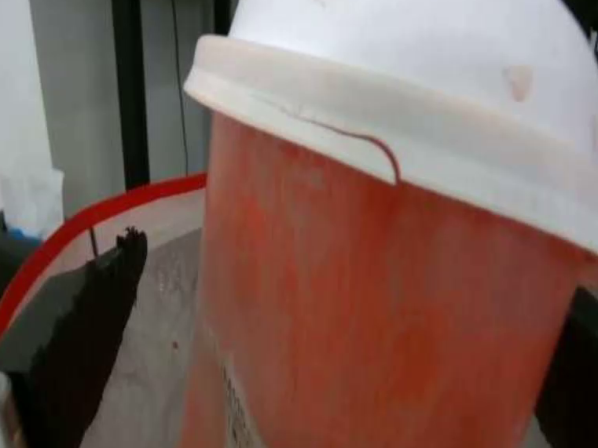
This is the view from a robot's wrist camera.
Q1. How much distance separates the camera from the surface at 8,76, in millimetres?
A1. About 677 mm.

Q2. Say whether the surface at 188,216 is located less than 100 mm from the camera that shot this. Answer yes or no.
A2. No.

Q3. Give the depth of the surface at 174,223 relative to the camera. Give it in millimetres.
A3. About 225 mm.

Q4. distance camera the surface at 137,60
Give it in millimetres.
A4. About 759 mm.

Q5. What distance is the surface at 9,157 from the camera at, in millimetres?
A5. About 722 mm.

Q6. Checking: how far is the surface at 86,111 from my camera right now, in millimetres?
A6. About 769 mm.

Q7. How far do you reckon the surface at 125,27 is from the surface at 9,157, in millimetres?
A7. About 302 mm.

